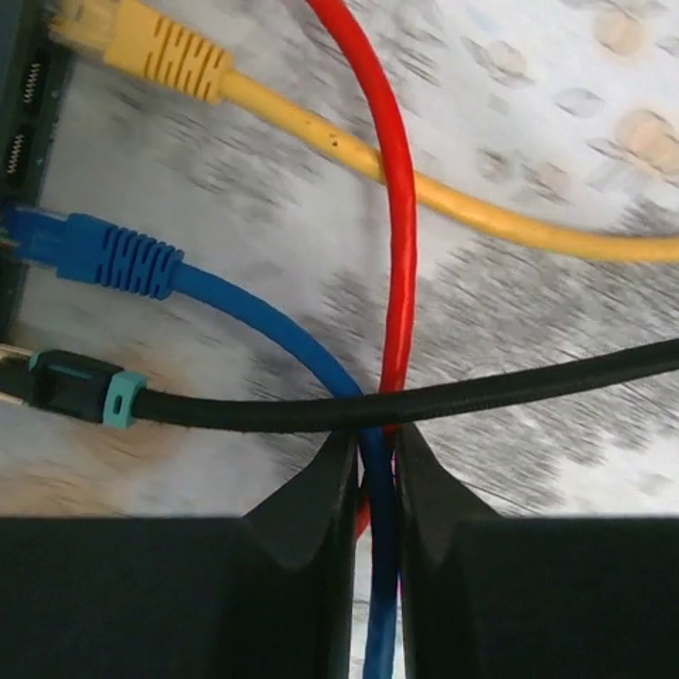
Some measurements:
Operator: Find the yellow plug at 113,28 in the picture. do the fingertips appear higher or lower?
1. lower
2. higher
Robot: 1
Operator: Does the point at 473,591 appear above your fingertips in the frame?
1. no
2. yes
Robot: 1
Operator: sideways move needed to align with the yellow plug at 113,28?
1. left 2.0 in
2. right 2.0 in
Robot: 1
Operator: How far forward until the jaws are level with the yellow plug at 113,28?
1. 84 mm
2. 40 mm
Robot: 2
